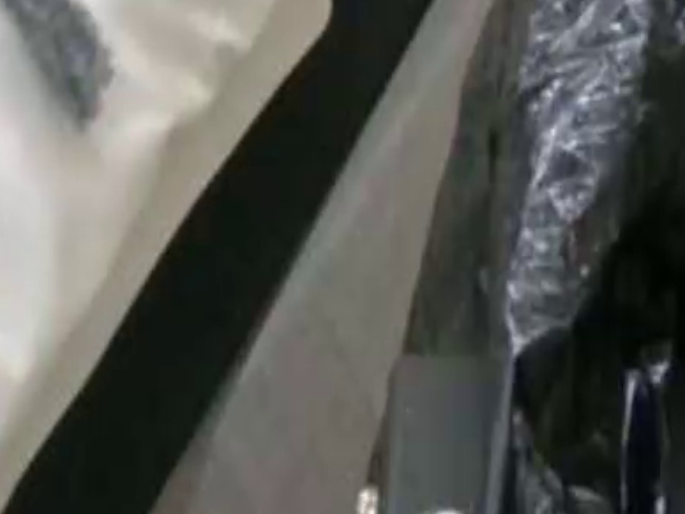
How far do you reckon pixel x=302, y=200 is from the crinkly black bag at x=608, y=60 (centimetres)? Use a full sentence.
A straight line from pixel x=302, y=200 to the crinkly black bag at x=608, y=60 would be 37.7 cm long.
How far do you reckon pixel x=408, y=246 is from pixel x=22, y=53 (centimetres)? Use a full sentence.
A straight line from pixel x=408, y=246 to pixel x=22, y=53 would be 31.6 cm long.
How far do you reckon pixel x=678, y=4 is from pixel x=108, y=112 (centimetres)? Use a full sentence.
A straight line from pixel x=678, y=4 to pixel x=108, y=112 would be 21.6 cm long.
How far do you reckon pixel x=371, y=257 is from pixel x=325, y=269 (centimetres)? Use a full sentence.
A straight line from pixel x=371, y=257 to pixel x=325, y=269 would be 4.1 cm long.
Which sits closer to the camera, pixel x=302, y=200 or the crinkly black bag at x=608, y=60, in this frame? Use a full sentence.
Between pixel x=302, y=200 and the crinkly black bag at x=608, y=60, the one closer to the camera is the crinkly black bag at x=608, y=60.
